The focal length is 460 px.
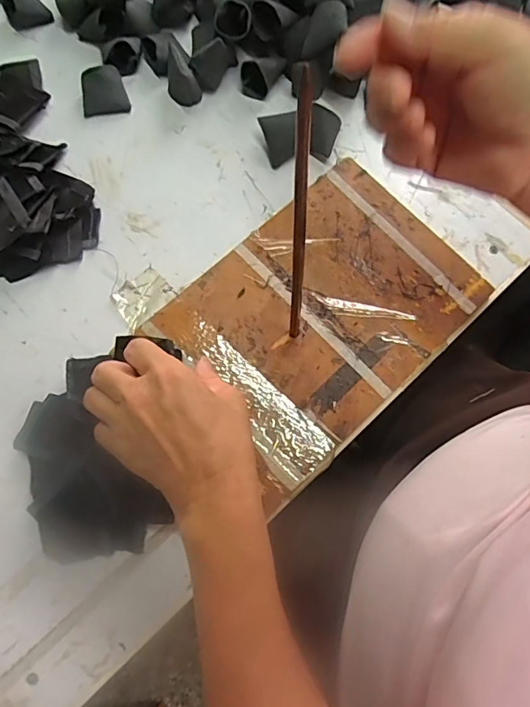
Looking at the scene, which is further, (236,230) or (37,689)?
(236,230)

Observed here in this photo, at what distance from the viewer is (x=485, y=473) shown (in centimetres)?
31.2

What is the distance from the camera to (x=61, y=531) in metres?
0.331

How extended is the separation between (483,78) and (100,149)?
342 millimetres

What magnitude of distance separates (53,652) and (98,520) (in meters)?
0.096

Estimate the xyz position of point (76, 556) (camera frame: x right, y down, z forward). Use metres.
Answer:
(-0.137, 0.149, 0.332)

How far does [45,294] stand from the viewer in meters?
0.398

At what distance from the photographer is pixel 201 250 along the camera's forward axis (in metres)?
0.410

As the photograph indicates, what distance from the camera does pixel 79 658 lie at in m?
0.317

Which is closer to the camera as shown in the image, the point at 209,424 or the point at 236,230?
the point at 209,424

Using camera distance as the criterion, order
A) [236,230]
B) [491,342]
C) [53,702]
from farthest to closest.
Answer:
[491,342]
[236,230]
[53,702]

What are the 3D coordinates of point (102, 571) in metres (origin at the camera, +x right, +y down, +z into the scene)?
(-0.119, 0.160, 0.333)

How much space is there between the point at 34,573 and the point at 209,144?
1.274 feet

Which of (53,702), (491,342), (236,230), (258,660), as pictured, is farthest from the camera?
(491,342)

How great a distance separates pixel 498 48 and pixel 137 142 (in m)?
0.327

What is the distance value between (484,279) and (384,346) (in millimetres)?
121

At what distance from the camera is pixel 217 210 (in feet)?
1.385

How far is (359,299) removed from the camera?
0.383 m

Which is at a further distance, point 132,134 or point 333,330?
point 132,134

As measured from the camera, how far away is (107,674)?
313 mm

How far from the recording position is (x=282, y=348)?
371mm

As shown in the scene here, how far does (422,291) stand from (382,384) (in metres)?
0.089

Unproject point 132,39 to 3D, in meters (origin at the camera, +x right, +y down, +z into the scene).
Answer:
(-0.123, -0.293, 0.461)
